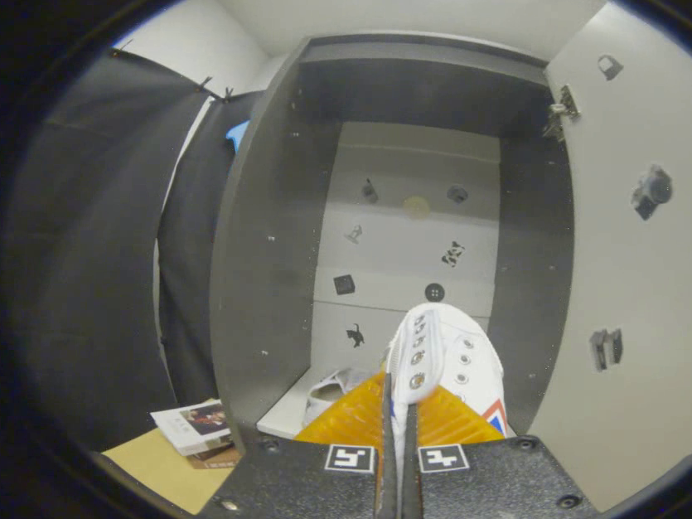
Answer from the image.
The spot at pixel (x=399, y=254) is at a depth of 46.8 cm.
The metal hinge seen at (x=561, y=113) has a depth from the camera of 18.8 cm.
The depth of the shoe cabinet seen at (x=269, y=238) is 31.4 cm.
